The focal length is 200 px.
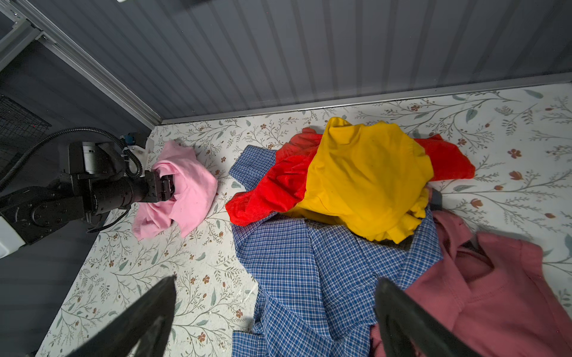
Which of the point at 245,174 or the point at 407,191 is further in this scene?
the point at 245,174

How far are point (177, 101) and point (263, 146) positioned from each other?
39.8cm

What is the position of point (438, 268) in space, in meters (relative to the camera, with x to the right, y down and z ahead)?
(0.202, 0.109, 0.248)

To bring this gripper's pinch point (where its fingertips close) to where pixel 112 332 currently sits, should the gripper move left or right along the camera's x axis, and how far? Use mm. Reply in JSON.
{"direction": "left", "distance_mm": 49}

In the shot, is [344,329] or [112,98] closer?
[344,329]

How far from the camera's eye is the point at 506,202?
1.034ft

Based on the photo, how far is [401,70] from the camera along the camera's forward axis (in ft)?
1.459

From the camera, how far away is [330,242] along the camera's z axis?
294mm

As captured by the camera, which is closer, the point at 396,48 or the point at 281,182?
the point at 281,182

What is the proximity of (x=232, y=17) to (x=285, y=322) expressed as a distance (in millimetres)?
535

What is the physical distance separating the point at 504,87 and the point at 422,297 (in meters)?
0.435

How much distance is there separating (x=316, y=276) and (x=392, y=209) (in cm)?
13.0

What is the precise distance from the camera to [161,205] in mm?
524

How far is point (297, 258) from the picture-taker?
0.293 m

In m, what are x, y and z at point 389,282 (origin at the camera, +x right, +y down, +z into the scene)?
(0.050, 0.044, 0.088)

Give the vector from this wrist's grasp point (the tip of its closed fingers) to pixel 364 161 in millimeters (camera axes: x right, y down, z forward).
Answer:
(122, -66, 180)

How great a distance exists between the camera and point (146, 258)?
0.528 m

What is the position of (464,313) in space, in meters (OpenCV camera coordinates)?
(0.209, 0.144, 0.222)

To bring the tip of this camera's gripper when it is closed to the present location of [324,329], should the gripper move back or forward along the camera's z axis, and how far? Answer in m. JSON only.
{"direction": "forward", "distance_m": 0.150}

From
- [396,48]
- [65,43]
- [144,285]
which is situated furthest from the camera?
[65,43]

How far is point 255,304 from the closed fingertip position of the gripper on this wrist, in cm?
34.5

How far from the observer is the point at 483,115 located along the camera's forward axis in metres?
0.379

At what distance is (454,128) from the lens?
39.0cm

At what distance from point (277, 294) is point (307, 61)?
0.458 meters

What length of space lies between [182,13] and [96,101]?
455 mm

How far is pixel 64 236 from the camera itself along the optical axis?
1.940 feet

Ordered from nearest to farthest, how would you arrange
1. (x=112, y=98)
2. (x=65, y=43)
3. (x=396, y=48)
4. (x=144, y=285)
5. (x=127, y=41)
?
(x=396, y=48), (x=144, y=285), (x=127, y=41), (x=65, y=43), (x=112, y=98)
